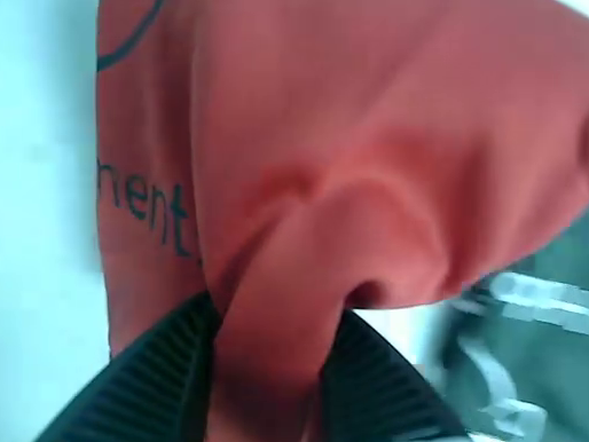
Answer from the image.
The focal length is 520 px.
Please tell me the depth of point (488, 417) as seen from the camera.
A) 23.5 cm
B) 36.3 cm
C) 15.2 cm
A
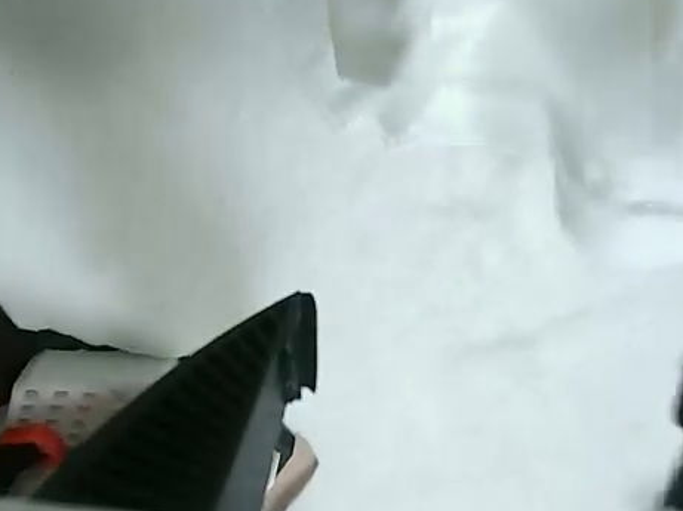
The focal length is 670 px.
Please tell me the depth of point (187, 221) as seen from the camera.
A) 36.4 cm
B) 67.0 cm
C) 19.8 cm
C
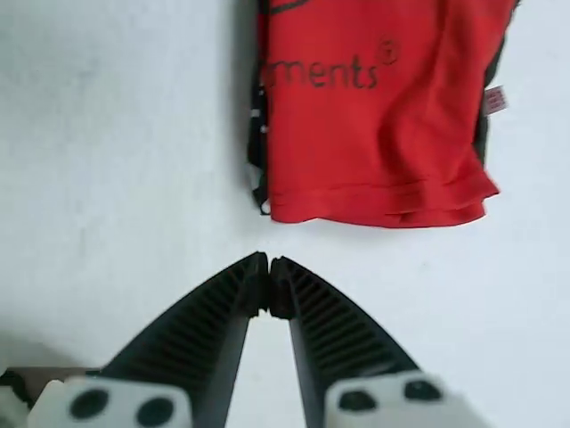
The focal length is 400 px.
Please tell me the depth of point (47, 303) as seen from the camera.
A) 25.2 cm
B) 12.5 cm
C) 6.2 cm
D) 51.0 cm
A
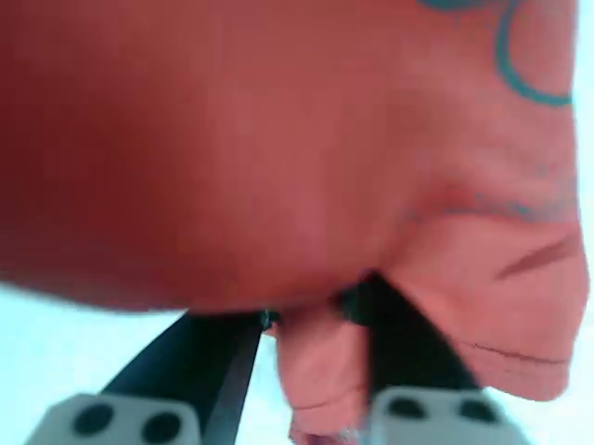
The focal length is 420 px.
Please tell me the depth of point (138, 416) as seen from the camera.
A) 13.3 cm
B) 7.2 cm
B
